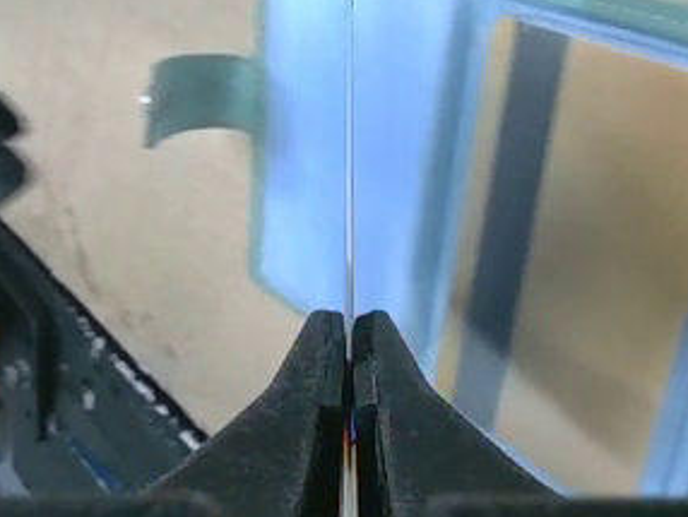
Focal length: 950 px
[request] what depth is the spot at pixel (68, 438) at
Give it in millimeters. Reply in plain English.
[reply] From the viewpoint of this photo, the spot at pixel (68, 438) is 428 millimeters away.
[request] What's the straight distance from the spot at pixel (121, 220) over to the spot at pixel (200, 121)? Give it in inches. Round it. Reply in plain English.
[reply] Straight-line distance, the spot at pixel (121, 220) to the spot at pixel (200, 121): 4 inches.
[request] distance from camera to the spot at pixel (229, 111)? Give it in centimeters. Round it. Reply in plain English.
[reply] The spot at pixel (229, 111) is at a depth of 26 centimeters.
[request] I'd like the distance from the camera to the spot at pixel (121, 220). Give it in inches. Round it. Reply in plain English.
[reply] In camera coordinates, the spot at pixel (121, 220) has a depth of 14 inches.
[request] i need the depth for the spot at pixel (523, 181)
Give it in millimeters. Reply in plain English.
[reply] The spot at pixel (523, 181) is at a depth of 192 millimeters.
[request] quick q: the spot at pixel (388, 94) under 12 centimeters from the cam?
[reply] no
